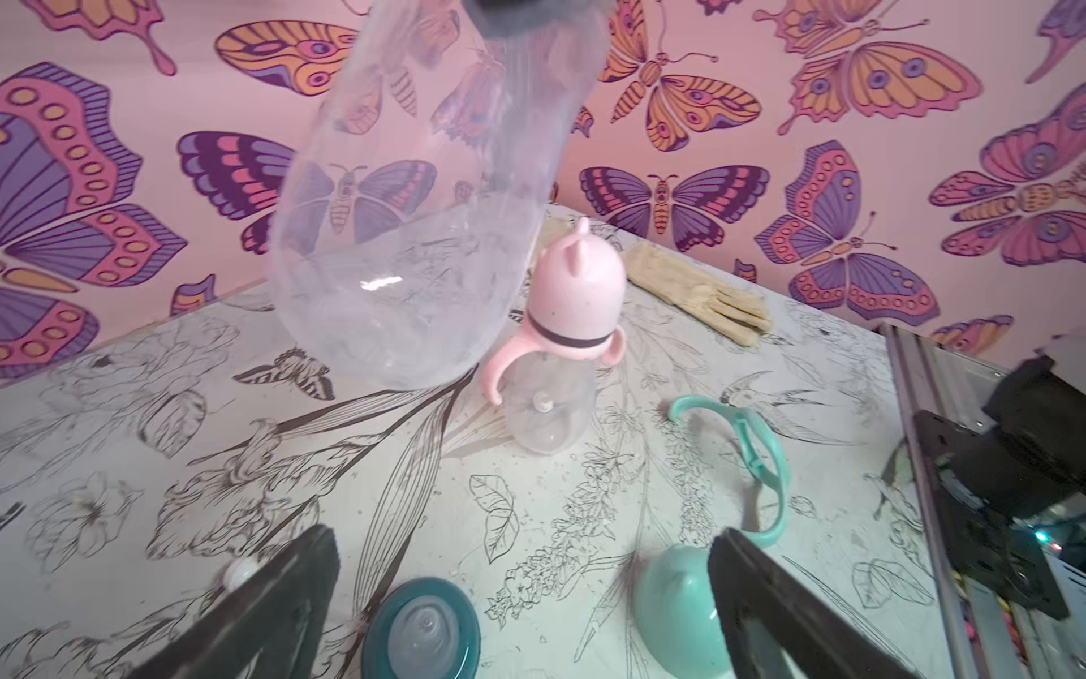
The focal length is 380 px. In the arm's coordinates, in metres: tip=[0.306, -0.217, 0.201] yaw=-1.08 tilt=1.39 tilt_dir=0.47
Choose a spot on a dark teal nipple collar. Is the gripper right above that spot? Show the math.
Dark teal nipple collar: pixel (421, 631)
Spot straight below the gripper: below the picture
Offset right in the picture ≈ -0.041 m
Offset up in the picture ≈ 0.030 m
Picture right, in the arm's axes = (cos(yaw), sin(yaw)) = (cos(-1.08), sin(-1.08)) = (0.471, -0.882)
Picture up, in the arm's axes = (-sin(yaw), cos(yaw)) = (0.882, 0.471)
Move = offset right · picture right + offset up · picture up = -0.041 · (0.471, -0.882) + 0.030 · (0.882, 0.471) = (0.007, 0.050) m
Target = tip + move = (0.306, -0.217) + (0.007, 0.050) = (0.313, -0.167) m
Distance to move = √(0.007² + 0.050²) = 0.050 m
Lined up (within 0.02 m)? 0.050 ≥ 0.02, so no
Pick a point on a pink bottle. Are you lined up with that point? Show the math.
Pink bottle: pixel (564, 329)
Spot straight below the gripper: below the picture
Offset right in the picture ≈ 0.032 m
Offset up in the picture ≈ 0.160 m
Picture right, in the arm's axes = (cos(yaw), sin(yaw)) = (cos(-1.08), sin(-1.08)) = (0.471, -0.882)
Picture up, in the arm's axes = (-sin(yaw), cos(yaw)) = (0.882, 0.471)
Move = offset right · picture right + offset up · picture up = 0.032 · (0.471, -0.882) + 0.160 · (0.882, 0.471) = (0.156, 0.047) m
Target = tip + move = (0.306, -0.217) + (0.156, 0.047) = (0.462, -0.170) m
Distance to move = √(0.156² + 0.047²) = 0.163 m
Lined up (within 0.02 m)? 0.163 ≥ 0.02, so no
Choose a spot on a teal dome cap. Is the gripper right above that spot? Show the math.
Teal dome cap: pixel (671, 610)
Spot straight below the gripper: below the picture
Offset right in the picture ≈ 0.108 m
Offset up in the picture ≈ 0.042 m
Picture right, in the arm's axes = (cos(yaw), sin(yaw)) = (cos(-1.08), sin(-1.08)) = (0.471, -0.882)
Picture up, in the arm's axes = (-sin(yaw), cos(yaw)) = (0.882, 0.471)
Move = offset right · picture right + offset up · picture up = 0.108 · (0.471, -0.882) + 0.042 · (0.882, 0.471) = (0.088, -0.075) m
Target = tip + move = (0.306, -0.217) + (0.088, -0.075) = (0.394, -0.292) m
Distance to move = √(0.088² + (-0.075)²) = 0.116 m
Lined up (within 0.02 m)? 0.116 ≥ 0.02, so no
